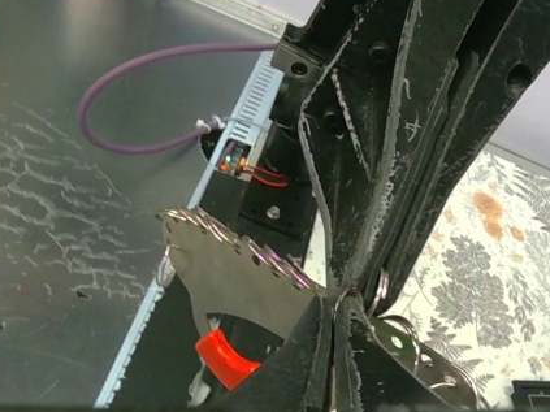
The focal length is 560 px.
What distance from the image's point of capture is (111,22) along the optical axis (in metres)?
0.740

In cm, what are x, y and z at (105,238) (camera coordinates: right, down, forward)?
(-15.3, 3.1, 53.3)

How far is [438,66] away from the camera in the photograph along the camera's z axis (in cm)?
15.1

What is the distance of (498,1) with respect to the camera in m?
0.151

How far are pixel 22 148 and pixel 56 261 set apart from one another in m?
0.135

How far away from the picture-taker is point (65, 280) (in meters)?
0.495

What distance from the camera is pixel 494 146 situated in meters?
0.841

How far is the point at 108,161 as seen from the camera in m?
0.592

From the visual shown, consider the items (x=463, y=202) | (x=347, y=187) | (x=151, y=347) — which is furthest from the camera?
(x=463, y=202)

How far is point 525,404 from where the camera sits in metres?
0.525

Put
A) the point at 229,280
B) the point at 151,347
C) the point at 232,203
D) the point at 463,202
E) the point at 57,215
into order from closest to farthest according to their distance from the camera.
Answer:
the point at 229,280 < the point at 151,347 < the point at 57,215 < the point at 232,203 < the point at 463,202

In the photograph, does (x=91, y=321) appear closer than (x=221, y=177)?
Yes

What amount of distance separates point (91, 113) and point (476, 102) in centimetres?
54.0

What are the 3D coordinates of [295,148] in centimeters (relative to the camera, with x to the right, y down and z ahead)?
(2.5, -6.3, 63.4)

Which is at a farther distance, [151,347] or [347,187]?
[151,347]

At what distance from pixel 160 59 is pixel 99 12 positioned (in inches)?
4.02

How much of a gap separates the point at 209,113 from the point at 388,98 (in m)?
0.524

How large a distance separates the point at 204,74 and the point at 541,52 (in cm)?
61.2

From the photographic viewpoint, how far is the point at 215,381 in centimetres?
47.3

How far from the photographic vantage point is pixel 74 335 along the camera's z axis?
465mm

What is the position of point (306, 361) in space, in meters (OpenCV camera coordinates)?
(0.005, 0.027, 0.095)

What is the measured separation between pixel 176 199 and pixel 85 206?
0.282 ft
